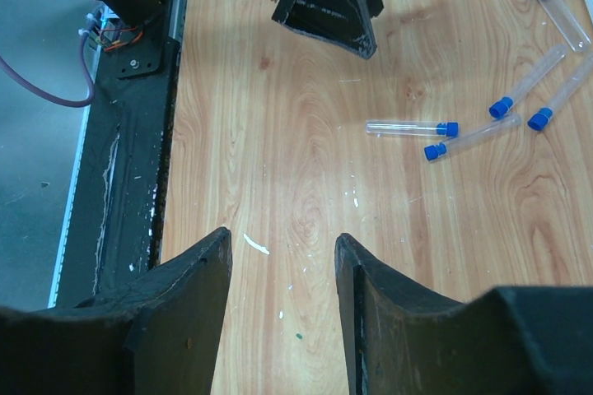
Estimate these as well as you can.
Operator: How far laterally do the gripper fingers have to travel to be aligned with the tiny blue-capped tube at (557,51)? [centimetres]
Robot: Probably 24.2 centimetres right.
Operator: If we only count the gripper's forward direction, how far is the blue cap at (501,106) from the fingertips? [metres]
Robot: That'd be 0.176 metres.
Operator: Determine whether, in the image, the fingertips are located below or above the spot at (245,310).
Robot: The fingertips appear above the spot at (245,310) in the image.
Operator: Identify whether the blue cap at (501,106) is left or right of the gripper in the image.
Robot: My answer: right.
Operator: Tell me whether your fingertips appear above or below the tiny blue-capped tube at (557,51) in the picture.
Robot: In the picture, the fingertips are below the tiny blue-capped tube at (557,51).
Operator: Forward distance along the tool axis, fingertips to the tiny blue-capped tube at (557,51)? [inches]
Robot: Around 8.7 inches forward.
